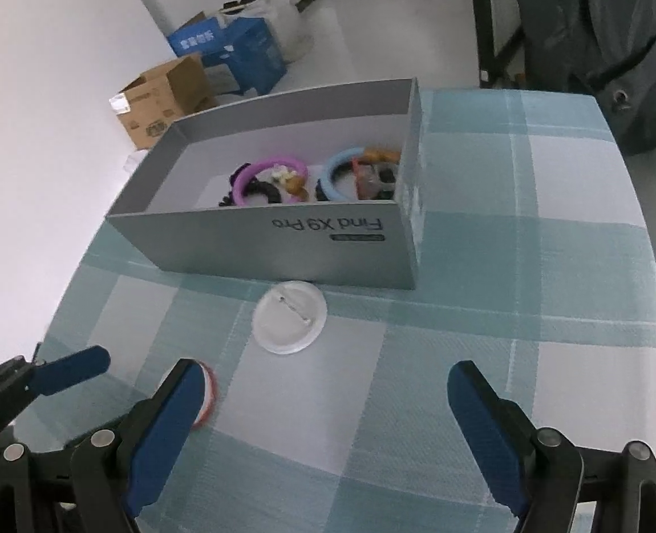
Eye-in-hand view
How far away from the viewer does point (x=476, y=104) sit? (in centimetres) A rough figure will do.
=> 23 cm.
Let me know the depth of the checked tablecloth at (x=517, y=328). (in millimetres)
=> 141 mm.
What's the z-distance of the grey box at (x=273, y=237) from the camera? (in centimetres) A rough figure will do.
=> 16 cm.
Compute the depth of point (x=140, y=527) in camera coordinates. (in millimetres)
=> 134 mm.
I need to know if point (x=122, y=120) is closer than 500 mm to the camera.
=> No.
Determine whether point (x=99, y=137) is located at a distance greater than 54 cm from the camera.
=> Yes.
